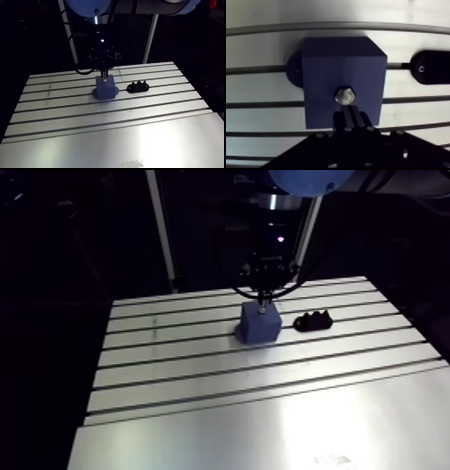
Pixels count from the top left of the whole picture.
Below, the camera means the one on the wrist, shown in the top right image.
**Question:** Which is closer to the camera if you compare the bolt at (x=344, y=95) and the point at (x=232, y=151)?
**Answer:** bolt at (x=344, y=95)

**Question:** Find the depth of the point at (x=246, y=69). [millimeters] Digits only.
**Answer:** 257

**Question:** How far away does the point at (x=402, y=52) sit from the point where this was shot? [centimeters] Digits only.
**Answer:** 26.5

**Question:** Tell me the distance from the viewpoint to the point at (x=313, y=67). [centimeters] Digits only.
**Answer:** 18.6

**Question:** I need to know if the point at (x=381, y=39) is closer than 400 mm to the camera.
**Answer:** Yes.

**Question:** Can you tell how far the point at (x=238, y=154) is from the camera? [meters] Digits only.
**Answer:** 0.309

